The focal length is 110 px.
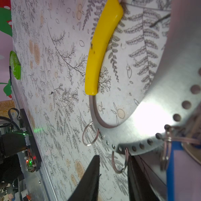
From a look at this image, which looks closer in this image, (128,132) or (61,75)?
(128,132)

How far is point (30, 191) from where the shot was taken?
0.60m

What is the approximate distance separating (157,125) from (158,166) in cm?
3.1

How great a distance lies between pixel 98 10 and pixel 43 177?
1.366ft

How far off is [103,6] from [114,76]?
57 mm

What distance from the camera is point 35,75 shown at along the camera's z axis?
27.1cm

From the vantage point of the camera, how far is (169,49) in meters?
0.06

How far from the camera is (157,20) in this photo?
0.210ft

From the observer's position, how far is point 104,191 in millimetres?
133

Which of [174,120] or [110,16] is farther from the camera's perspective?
[110,16]

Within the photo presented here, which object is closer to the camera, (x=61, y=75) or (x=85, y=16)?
(x=85, y=16)

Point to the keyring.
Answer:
(172, 83)

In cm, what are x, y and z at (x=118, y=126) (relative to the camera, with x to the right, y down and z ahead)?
(1.6, 2.0, 9.6)

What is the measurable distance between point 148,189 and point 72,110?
129 millimetres

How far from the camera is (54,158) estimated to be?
0.841 ft

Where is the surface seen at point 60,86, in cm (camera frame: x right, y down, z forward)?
(-6.1, -2.0, 18.4)

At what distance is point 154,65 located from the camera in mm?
69

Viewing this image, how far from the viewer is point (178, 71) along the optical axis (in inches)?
2.16
